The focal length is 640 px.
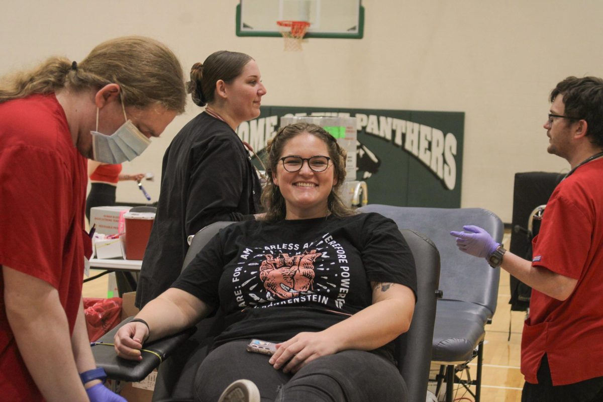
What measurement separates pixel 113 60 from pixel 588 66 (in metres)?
7.44

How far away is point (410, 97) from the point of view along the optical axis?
8023 millimetres

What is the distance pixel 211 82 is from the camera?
2291mm

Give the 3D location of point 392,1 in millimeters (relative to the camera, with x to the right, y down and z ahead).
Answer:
(1129, -2480, 8000)

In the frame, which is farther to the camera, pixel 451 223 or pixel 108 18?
pixel 108 18

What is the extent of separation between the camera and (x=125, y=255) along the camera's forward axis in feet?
9.27

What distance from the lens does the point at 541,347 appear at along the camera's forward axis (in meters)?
1.86

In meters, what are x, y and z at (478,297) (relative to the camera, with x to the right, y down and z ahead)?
(0.71, 0.39, 2.58)

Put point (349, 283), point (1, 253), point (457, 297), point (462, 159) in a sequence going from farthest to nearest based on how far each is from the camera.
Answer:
point (462, 159), point (457, 297), point (349, 283), point (1, 253)

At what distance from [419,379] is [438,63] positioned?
6.74m

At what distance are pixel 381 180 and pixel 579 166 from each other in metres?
6.17

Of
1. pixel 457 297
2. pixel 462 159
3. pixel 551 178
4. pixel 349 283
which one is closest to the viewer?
pixel 349 283

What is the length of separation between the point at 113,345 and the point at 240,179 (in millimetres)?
704

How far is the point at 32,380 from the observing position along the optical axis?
112 centimetres

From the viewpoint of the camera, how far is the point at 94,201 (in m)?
5.31

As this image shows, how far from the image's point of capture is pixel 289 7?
777 cm

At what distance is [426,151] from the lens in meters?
7.89

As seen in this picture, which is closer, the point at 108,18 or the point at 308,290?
the point at 308,290

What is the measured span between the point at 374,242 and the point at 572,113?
73cm

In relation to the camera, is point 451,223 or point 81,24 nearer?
point 451,223

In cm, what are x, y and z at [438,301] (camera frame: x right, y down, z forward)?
(57, 42, 267)

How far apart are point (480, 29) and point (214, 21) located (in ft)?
11.1

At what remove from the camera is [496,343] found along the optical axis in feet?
13.6
